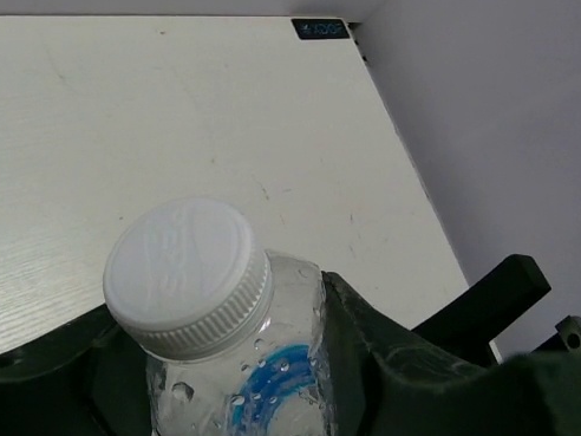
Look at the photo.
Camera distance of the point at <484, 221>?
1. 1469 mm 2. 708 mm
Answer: 2
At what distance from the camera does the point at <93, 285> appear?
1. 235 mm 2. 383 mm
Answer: 2
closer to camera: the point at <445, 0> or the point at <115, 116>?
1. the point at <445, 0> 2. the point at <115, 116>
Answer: 2
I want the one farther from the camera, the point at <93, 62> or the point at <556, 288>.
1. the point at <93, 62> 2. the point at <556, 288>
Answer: 2
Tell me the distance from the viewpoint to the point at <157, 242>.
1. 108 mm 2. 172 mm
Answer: 1
